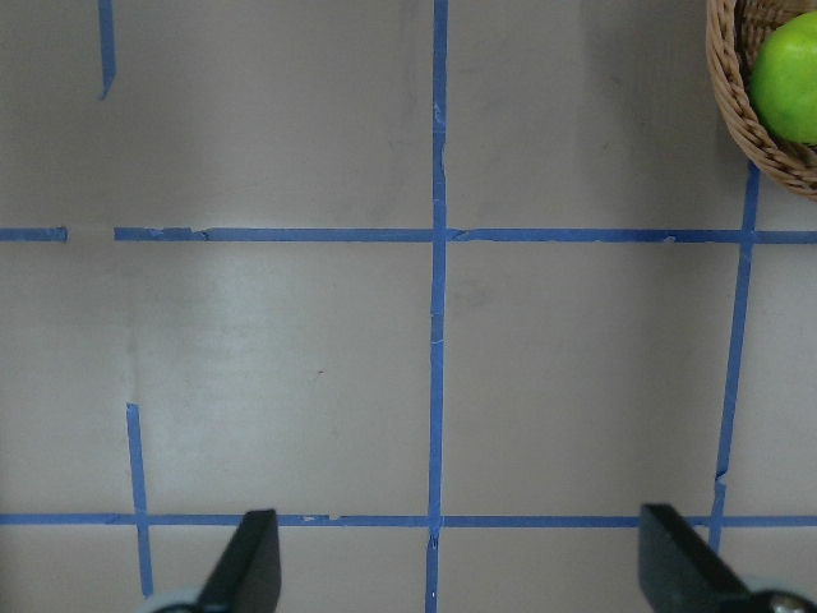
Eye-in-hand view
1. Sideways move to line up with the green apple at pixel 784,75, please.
right 21.6 cm
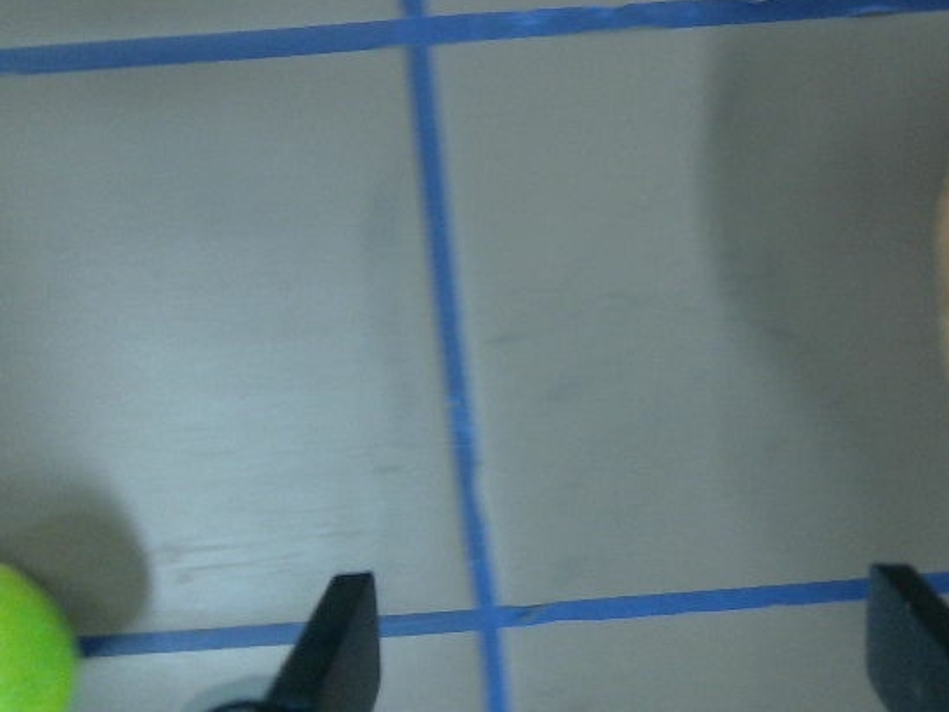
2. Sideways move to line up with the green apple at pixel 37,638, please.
left 20.8 cm
